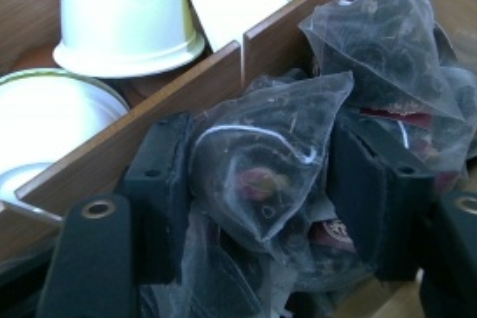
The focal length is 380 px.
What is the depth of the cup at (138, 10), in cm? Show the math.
True size: about 4.0 cm
Endpoints: (62, 10), (187, 10)
Size in the image = 187 - 62 = 125 px
Depth = focal length * true size / size in the image = 380 * 4.0 / 125 = 12.2 cm
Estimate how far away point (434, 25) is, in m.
0.114
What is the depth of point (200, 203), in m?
0.084
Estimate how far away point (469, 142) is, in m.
0.108
